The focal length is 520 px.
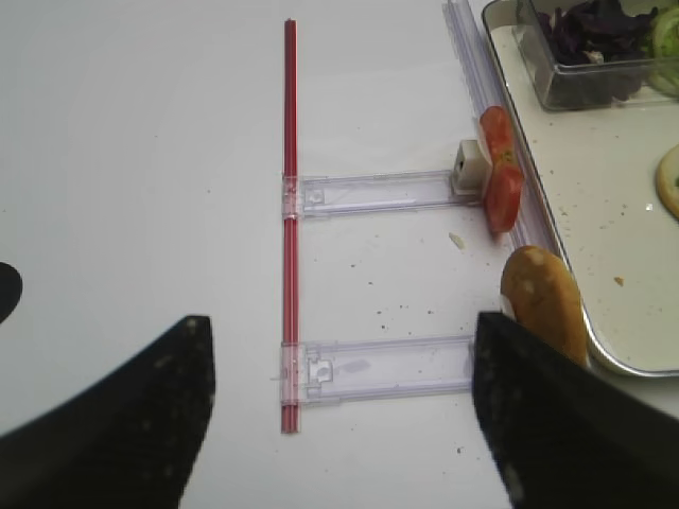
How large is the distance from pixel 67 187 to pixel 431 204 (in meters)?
0.293

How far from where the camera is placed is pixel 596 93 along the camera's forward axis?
0.434m

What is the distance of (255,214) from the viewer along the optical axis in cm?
40.2

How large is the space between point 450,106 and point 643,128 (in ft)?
0.512

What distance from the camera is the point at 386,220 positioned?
393 mm

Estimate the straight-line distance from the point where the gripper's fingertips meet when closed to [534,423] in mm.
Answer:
50

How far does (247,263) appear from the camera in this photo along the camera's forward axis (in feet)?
1.240

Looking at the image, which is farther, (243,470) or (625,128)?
(625,128)

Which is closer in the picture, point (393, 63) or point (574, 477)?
point (574, 477)

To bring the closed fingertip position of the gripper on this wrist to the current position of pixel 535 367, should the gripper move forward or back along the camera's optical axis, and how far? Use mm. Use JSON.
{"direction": "back", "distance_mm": 32}

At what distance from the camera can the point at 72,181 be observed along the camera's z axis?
1.406 ft

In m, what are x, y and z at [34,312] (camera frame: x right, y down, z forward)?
(-0.213, 0.057, 0.365)

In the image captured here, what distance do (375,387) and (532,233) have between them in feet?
0.527

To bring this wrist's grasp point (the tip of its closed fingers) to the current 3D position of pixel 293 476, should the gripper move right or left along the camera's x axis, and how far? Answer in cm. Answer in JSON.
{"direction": "left", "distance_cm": 2.8}

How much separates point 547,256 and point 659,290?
0.134 metres

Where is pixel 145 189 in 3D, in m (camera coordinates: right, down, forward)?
(-0.157, -0.033, 0.421)

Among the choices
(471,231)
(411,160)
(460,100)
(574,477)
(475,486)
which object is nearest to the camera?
(574,477)

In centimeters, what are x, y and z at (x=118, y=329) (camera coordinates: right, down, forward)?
(-15.1, 6.7, 35.5)

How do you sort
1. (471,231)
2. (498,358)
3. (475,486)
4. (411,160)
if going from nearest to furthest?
1. (498,358)
2. (475,486)
3. (471,231)
4. (411,160)

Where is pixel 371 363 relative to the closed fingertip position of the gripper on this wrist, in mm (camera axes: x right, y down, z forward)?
(19, 57, 212)

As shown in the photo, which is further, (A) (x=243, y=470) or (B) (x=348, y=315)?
(B) (x=348, y=315)

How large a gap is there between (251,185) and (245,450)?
0.199 meters

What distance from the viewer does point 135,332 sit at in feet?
1.158

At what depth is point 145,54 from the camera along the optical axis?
0.514 meters

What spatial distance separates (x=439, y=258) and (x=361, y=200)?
76 mm

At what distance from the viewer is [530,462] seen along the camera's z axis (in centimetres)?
7.9

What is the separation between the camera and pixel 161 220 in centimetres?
40.3
